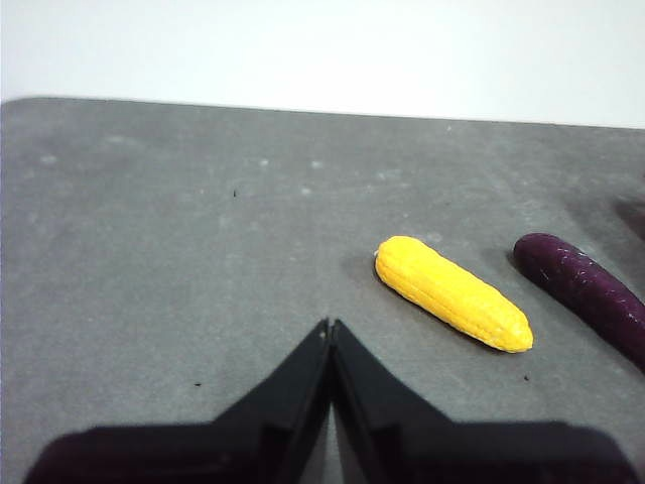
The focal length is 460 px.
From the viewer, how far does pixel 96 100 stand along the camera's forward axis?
67.1 cm

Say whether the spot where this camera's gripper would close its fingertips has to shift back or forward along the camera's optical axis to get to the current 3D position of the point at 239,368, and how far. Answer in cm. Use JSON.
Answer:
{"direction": "forward", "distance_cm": 16.6}

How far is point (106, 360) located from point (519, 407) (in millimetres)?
267

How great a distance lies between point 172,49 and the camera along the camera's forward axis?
65.1cm

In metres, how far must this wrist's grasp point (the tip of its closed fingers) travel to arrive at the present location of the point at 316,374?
0.035

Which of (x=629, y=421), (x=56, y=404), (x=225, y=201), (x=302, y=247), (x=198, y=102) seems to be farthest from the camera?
(x=198, y=102)

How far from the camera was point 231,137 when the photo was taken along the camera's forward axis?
0.607 meters

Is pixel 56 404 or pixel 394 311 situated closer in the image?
pixel 56 404

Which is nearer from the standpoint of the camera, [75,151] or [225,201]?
[225,201]

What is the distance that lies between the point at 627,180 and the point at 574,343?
366 millimetres

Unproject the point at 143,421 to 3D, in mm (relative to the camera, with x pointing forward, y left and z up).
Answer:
(262, 106, -102)

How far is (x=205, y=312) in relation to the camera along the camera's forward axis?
0.338m

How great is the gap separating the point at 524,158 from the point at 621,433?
0.432 m

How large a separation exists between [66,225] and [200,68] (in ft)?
1.163

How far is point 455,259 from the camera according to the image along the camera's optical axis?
1.396ft

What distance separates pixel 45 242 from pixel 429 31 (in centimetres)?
56.7

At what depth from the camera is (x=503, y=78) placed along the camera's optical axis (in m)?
0.719

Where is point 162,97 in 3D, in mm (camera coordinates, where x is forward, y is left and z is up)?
(687, 250, 217)

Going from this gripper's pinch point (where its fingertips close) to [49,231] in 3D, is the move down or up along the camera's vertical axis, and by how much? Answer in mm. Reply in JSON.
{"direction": "up", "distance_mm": 37}

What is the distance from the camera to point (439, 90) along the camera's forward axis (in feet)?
2.365

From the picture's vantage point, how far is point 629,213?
53.0 cm

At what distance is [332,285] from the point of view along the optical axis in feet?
1.239

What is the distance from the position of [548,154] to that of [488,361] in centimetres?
43.9

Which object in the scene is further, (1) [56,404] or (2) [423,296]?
(2) [423,296]

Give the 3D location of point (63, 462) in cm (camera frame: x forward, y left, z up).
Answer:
(5.2, 3.0, -2.5)

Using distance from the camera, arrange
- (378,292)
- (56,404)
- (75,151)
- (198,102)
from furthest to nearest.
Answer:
(198,102), (75,151), (378,292), (56,404)

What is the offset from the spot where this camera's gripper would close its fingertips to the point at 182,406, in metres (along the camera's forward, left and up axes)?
(0.140, 0.087, -0.071)
